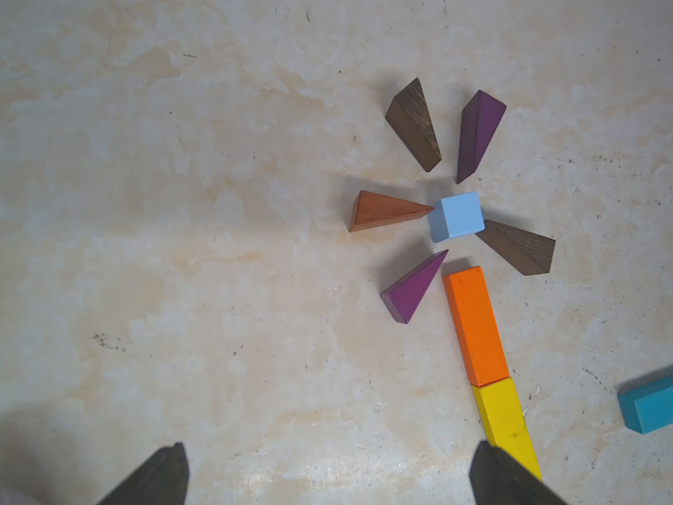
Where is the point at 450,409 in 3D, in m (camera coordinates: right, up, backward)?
(0.095, -0.123, -0.266)

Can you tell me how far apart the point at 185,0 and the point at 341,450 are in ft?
1.214

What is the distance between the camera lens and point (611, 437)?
0.923 ft

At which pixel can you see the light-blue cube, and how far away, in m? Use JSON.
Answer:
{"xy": [457, 216], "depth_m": 0.254}

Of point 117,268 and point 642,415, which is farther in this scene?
point 642,415

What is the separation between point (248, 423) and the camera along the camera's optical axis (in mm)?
244

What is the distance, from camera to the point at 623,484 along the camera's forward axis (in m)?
0.278

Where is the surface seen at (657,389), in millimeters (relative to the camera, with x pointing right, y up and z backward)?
(274, -110, -280)

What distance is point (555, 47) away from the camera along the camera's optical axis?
0.314 metres

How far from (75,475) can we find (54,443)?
28 mm

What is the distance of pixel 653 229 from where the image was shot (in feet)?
1.007

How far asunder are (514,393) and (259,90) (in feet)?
1.026

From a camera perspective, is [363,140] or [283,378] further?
[363,140]

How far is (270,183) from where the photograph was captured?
0.875 feet

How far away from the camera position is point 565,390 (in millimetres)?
280

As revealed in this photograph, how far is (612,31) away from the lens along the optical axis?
0.323 metres

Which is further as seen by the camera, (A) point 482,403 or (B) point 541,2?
(B) point 541,2

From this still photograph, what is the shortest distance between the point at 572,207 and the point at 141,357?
0.384m
